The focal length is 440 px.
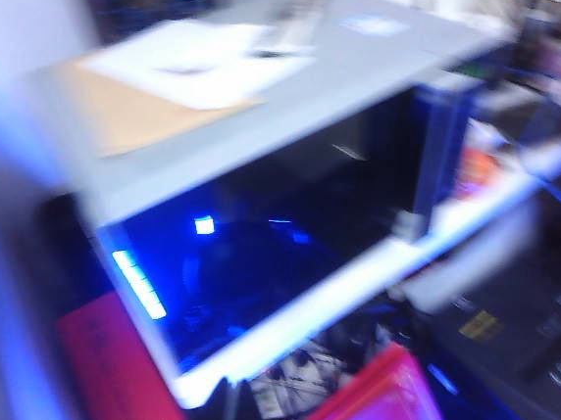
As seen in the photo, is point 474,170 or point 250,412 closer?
point 250,412

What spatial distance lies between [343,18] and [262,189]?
291mm

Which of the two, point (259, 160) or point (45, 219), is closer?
point (259, 160)

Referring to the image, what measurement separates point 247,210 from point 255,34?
24.8 centimetres

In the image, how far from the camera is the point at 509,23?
103.2 cm

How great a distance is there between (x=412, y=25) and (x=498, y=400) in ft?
1.891

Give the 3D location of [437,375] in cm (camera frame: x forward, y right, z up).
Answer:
(82.9, 29.0, -30.6)

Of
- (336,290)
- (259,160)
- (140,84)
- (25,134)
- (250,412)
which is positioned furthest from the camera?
(25,134)

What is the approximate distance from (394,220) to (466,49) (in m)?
0.221

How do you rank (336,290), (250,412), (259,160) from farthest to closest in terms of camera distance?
(336,290) → (259,160) → (250,412)

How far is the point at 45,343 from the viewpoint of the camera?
69.8 centimetres

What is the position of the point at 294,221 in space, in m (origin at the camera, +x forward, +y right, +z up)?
(0.463, 0.015, -0.012)

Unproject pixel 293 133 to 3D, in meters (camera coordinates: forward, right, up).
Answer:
(0.392, 0.012, 0.068)

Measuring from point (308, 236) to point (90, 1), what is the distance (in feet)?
1.623

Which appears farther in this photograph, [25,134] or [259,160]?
[25,134]

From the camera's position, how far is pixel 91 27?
67.5cm

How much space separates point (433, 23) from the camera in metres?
0.531

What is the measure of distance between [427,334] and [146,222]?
63.2 cm

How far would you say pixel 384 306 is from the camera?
91.3cm

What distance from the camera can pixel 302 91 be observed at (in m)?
0.442

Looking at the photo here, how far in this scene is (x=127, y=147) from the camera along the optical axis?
390mm

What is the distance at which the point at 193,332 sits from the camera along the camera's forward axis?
471 mm

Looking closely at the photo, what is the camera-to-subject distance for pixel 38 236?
0.966 metres
